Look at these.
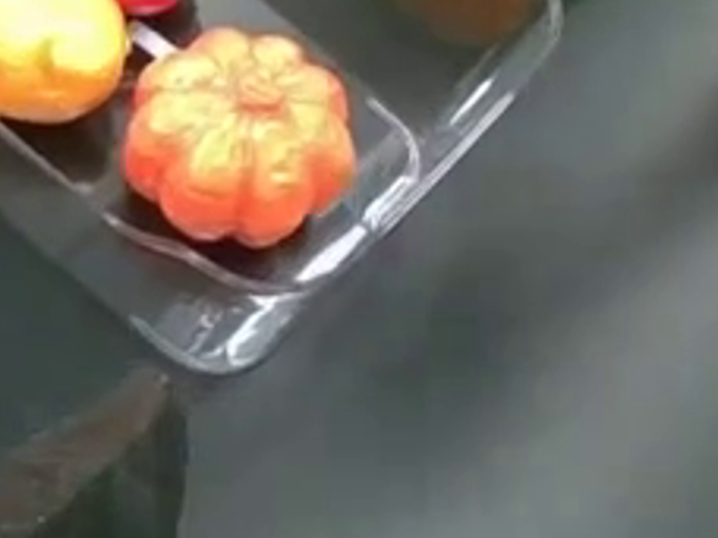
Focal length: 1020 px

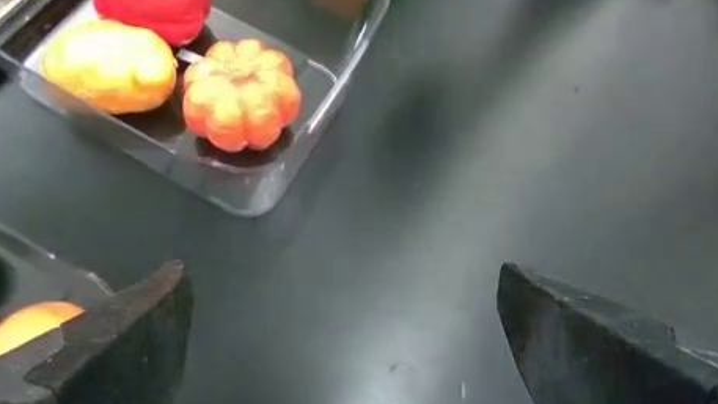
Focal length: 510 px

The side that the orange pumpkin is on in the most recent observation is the left.
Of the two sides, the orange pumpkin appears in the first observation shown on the left.
